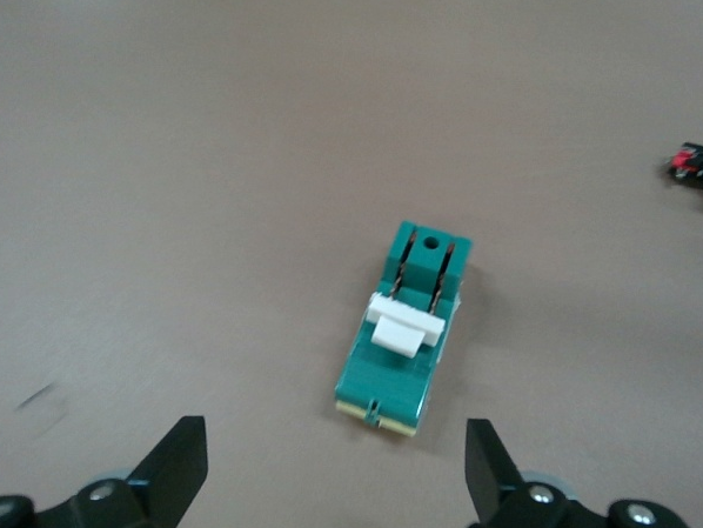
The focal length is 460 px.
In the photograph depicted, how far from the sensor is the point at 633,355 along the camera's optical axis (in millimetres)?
256

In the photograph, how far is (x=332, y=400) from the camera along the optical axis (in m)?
0.245

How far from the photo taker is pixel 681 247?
30.0 centimetres

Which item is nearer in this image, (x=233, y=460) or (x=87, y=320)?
(x=233, y=460)

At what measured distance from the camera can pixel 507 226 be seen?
31.5 centimetres

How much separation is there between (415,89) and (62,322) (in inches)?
12.91

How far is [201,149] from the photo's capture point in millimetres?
368

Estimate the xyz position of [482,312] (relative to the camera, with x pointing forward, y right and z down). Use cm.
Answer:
(27.5, 8.0, 2.9)

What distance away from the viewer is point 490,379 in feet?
0.821

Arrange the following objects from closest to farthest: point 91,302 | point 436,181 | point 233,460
point 233,460
point 91,302
point 436,181

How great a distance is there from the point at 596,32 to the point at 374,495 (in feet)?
1.601

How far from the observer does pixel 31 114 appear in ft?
1.309

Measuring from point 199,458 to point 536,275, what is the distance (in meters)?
0.228

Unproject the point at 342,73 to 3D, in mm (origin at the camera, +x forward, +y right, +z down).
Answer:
(425, -8, -177)

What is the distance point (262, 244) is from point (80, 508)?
218 millimetres

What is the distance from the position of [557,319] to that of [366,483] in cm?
14.8

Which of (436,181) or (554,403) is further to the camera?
(436,181)

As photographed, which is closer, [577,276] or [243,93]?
[577,276]

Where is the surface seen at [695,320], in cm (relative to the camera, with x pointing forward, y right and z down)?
(26.8, 20.9, 3.4)

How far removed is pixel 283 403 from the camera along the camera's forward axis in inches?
9.66

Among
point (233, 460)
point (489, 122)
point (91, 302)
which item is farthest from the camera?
point (489, 122)

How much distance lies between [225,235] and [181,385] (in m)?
0.107

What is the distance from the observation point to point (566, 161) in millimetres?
351
